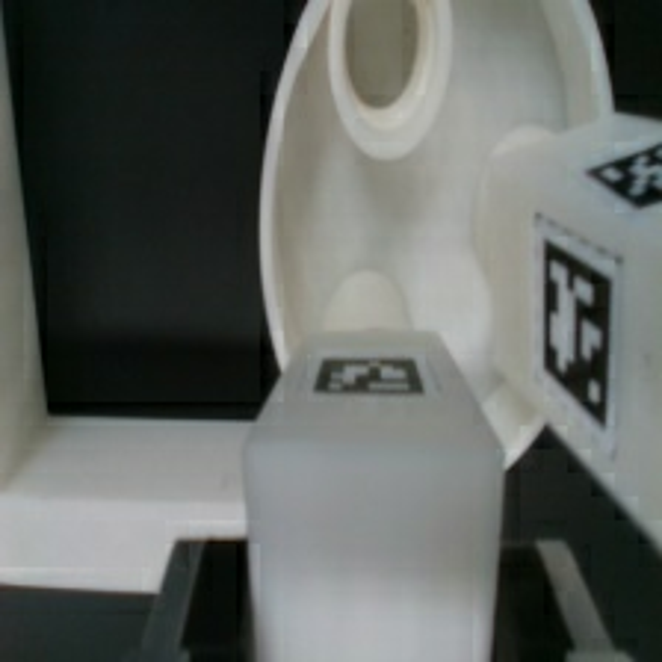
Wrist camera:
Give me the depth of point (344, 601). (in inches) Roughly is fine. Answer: Around 3 in
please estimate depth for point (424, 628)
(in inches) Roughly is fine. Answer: Around 3 in
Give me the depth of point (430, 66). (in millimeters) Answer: Around 141 mm
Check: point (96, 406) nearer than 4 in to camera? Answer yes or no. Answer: No
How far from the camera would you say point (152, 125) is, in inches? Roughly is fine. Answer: Around 6 in
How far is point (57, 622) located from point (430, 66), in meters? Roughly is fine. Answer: Around 0.19 m
